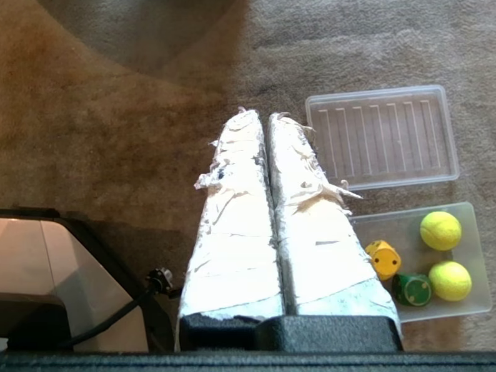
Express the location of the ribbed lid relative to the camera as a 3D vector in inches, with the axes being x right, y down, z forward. (11.3, -1.1, 29.3)
